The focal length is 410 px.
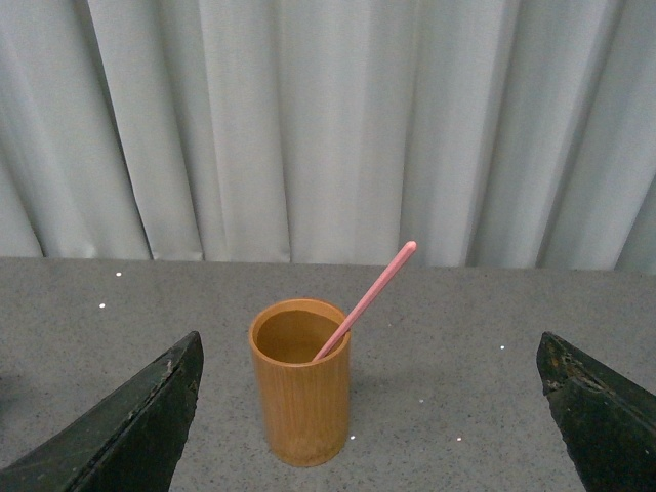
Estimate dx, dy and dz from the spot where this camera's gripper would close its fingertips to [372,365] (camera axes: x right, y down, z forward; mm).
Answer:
(42, 106, 356)

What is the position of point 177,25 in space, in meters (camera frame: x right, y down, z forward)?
(-0.184, -0.277, 0.495)

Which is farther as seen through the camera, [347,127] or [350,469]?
[347,127]

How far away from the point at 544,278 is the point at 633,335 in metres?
0.135

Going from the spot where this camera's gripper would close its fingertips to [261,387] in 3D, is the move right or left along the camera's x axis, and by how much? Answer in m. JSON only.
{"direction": "left", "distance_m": 0.061}

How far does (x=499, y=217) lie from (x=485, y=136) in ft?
0.501

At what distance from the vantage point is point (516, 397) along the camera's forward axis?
0.419m

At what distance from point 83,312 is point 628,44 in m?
0.774

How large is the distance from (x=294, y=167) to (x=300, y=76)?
12.3 cm

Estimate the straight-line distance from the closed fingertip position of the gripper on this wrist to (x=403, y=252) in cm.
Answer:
18.3

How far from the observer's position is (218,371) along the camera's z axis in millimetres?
448

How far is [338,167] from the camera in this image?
564 millimetres

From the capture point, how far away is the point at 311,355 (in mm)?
378

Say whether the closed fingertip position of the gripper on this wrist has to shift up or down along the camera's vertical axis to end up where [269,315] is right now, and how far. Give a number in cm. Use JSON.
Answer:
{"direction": "down", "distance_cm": 3.1}

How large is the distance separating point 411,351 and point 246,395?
0.631 feet

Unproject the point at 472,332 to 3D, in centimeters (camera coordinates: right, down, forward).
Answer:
(17.7, 10.1, 50.2)

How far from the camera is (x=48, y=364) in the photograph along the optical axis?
45.8 centimetres

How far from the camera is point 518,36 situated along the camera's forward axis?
1.691 feet

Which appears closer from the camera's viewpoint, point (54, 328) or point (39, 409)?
point (39, 409)

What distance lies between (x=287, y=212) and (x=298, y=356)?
286 millimetres

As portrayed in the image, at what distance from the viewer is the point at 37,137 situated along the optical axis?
559mm

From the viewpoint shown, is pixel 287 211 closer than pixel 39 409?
No

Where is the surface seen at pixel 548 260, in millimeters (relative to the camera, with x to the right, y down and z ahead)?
(369, 17, 680)

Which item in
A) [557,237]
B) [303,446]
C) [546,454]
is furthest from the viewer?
[557,237]

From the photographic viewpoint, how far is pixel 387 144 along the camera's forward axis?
0.543m

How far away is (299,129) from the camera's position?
0.554m

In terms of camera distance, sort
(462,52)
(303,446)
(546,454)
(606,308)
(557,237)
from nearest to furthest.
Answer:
(303,446) → (546,454) → (462,52) → (606,308) → (557,237)
